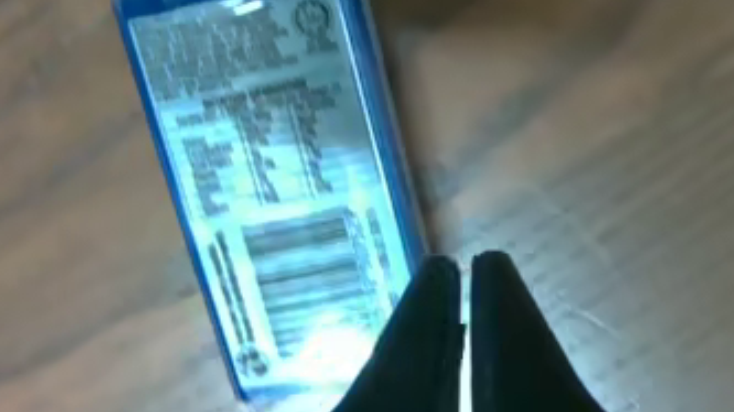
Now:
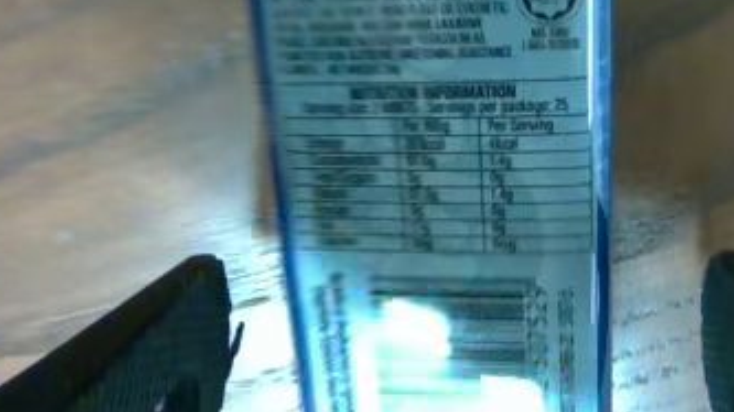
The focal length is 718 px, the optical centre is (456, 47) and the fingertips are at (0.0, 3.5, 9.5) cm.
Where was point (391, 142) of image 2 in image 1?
[236, 132]
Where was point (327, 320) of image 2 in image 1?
[220, 267]
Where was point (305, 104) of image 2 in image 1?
[176, 119]
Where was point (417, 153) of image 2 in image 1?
[254, 136]
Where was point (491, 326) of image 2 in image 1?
[328, 246]
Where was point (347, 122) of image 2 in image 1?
[205, 125]
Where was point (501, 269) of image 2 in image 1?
[325, 204]
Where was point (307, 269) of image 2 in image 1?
[200, 234]
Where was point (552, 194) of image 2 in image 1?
[345, 147]
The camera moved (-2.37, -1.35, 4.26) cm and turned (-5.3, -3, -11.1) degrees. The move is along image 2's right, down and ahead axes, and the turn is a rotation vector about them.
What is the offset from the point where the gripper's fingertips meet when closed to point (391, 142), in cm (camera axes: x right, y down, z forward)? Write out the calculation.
Match in image 1: (236, 132)
Lens distortion: small
Corrected for the turn = (236, 132) rotated by (5.3, 3, 11.1) degrees = (271, 25)
Disparity in x = 271 - 391 = -120 px
Pixels from centre = 271 - 456 = -185 px
Depth = (focal length · move right - pixels from centre · move ahead) / disparity = (718 · (-2.37) - (-185) · 4.26) / (-120) = (-1701.66 - (-788.1)) / (-120) = -913.56 / (-120) = 7.6 cm
Right of the camera = (x - centre x) · depth / focal length = (391 - 456) · 7.6 / 718 = -0.7 cm
Down from the camera = (y - centre y) · depth / focal length = (142 - 47) · 7.6 / 718 = 1.0 cm
From the fingertips = (right, down, depth) - fingertips = (-0.7, 1.0, 7.6) - (0.0, 3.5, 9.5) = (-0.7, -2.5, -1.9) cm
Between the fingers? no
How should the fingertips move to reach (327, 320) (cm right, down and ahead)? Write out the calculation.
Match in image 1: (220, 267)
Lens distortion: small
Corrected for the turn = (220, 267) rotated by (5.3, 3, 11.1) degrees = (235, 150)
Disparity in y = 150 - 320 = -170 px
Pixels from centre = 150 - 47 = 103 px
Depth = (focal length · move down - pixels from centre · move ahead) / disparity = (718 · (-1.35) - 103 · 4.26) / (-170) = (-969.3 - 438.78) / (-170) = -1408.08 / (-170) = 8.3 cm
Right of the camera = (x - centre x) · depth / focal length = (327 - 456) · 8.3 / 718 = -1.5 cm
Down from the camera = (y - centre y) · depth / focal length = (320 - 47) · 8.3 / 718 = 3.2 cm
From the fingertips = (right, down, depth) - fingertips = (-1.5, 3.2, 8.3) - (0.0, 3.5, 9.5) = (-1.5, -0.3, -1.2) cm
Between the fingers? yes
